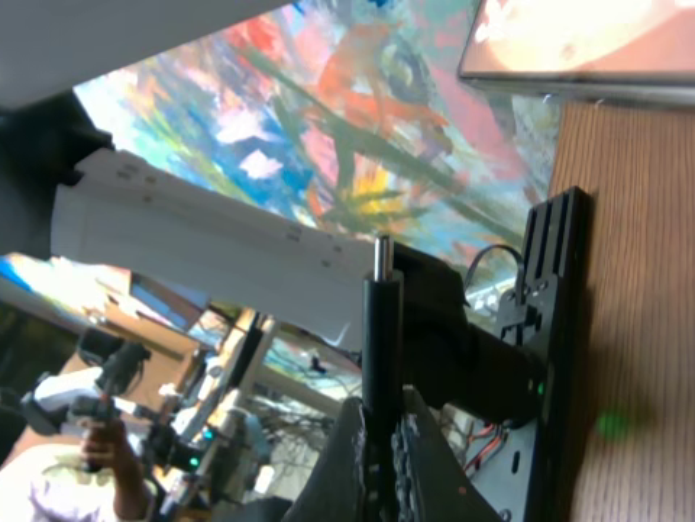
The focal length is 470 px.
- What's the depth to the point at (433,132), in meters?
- approx. 0.962 meters
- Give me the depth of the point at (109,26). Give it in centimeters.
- approx. 20.9 centimeters
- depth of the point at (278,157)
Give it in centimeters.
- approx. 122.4 centimeters
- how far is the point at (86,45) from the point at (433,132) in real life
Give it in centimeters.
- approx. 82.2 centimeters
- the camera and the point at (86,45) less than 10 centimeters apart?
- no
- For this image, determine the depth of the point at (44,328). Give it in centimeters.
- approx. 420.4 centimeters
